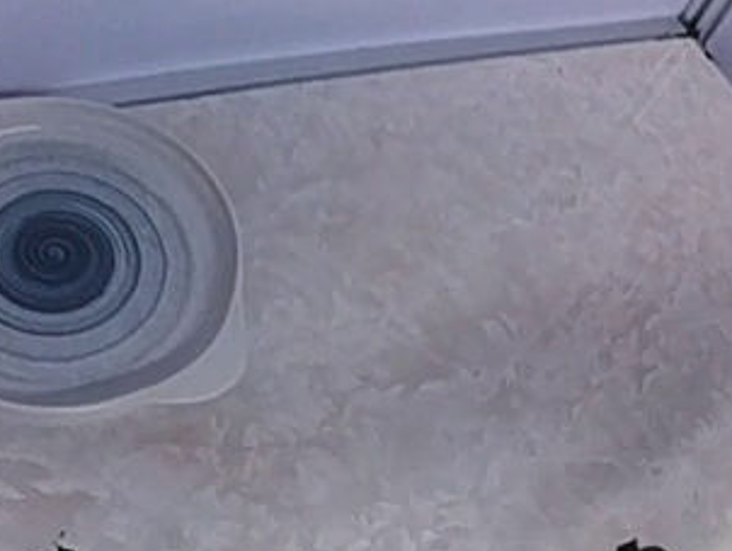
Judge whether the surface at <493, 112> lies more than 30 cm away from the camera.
yes

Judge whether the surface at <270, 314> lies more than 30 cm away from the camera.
yes

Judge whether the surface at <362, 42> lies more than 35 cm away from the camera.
yes

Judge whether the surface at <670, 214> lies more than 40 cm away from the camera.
yes

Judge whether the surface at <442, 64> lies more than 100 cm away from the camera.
no

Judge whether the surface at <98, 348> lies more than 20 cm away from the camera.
yes

